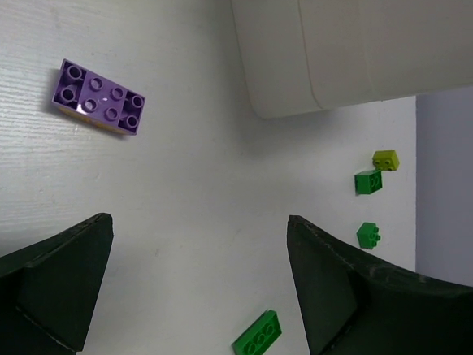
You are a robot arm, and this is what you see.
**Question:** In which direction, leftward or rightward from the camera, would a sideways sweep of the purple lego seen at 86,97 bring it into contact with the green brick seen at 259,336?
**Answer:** rightward

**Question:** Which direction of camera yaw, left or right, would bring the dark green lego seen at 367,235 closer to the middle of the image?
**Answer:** right

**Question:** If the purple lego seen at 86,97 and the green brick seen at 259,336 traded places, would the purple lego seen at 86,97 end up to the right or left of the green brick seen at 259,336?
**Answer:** right

